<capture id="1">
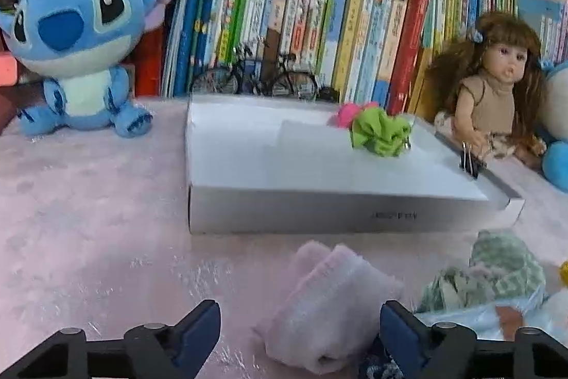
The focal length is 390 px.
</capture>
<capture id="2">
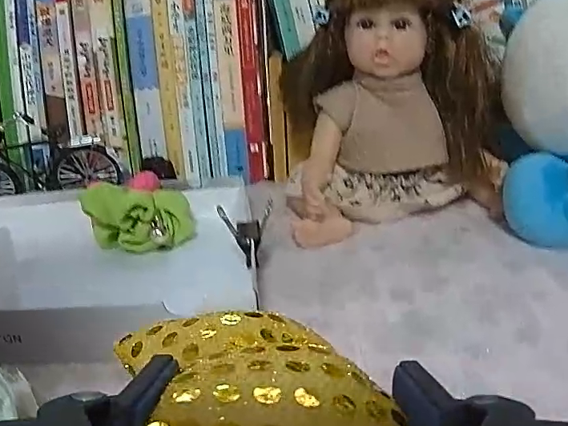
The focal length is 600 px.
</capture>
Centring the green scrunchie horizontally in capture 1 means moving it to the left.
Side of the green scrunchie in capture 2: left.
